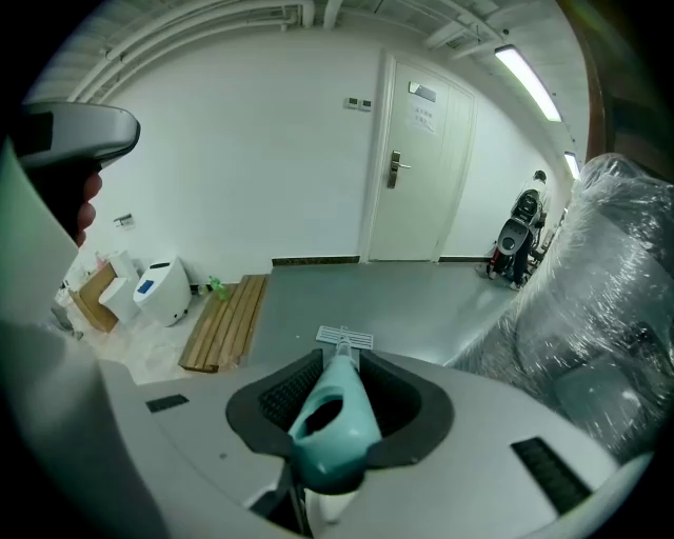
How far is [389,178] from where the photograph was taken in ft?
4.673

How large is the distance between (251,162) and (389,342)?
1.868 m

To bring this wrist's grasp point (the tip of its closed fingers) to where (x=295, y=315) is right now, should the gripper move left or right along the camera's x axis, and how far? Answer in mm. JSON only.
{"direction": "left", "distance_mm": 348}

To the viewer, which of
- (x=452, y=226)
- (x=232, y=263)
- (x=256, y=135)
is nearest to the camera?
(x=256, y=135)

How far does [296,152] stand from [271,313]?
1.387 m

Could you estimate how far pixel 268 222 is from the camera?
1.476 m

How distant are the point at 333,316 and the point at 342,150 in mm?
1447

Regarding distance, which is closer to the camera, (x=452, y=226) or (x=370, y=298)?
(x=370, y=298)

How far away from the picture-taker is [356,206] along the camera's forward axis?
154.7 cm

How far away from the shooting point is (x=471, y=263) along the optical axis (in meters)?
2.219

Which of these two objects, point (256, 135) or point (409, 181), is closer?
point (256, 135)

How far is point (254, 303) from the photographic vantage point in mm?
1410

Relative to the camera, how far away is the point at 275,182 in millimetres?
1285

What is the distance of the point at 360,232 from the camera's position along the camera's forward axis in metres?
1.714

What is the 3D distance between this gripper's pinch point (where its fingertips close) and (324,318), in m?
1.161

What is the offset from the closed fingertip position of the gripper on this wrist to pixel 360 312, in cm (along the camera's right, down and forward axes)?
(17.8, 29.0, 119.4)

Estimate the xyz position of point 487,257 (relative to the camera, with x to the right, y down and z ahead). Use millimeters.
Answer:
(2695, -253, 2312)

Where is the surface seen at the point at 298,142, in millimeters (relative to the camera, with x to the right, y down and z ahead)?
(-357, -1107, 1131)

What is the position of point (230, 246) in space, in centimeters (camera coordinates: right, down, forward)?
(-119.9, -26.5, 152.8)

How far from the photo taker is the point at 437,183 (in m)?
1.509

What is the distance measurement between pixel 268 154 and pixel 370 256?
59.67 inches

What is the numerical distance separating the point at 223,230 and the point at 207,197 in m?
0.366

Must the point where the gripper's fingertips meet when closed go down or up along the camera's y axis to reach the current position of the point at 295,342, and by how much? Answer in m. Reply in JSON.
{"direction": "down", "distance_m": 0.438}

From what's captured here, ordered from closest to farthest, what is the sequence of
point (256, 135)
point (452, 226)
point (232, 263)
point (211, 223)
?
point (256, 135), point (211, 223), point (232, 263), point (452, 226)

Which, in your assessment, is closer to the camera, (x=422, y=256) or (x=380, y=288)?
(x=380, y=288)

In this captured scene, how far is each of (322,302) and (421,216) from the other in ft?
4.891

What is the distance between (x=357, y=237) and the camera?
1744 millimetres
